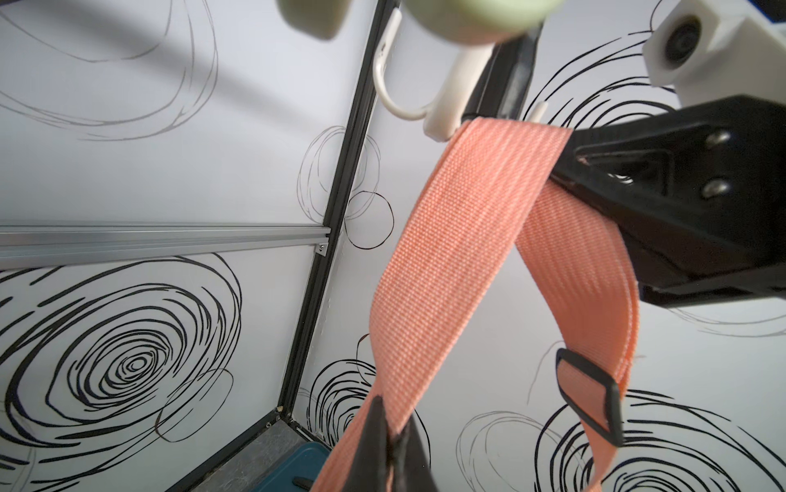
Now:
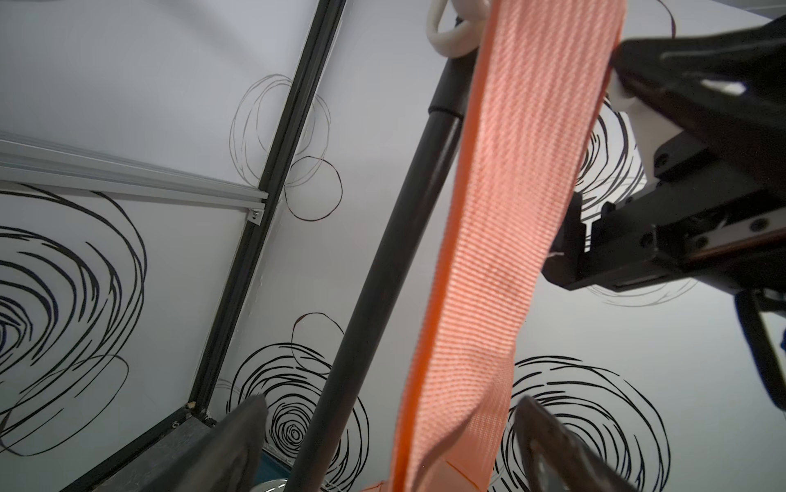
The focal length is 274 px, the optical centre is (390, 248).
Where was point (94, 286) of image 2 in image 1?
[208, 318]
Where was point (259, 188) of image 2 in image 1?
[323, 224]
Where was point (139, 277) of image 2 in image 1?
[237, 308]
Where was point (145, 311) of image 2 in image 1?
[242, 334]
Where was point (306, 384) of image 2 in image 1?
hidden
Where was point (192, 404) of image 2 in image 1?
[280, 407]
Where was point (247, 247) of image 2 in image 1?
[316, 275]
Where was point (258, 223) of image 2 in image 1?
[324, 254]
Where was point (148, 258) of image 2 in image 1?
[242, 293]
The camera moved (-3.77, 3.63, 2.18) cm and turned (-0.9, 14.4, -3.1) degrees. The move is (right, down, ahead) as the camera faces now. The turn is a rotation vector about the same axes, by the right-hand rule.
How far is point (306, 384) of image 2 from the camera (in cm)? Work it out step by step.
In image 1: hidden, so can't triangulate
Depth ≈ 55.1 cm
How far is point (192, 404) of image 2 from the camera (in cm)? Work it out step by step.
In image 1: (280, 407)
Lens distortion: small, but non-square pixels can throw off triangulation
Depth ≈ 56.2 cm
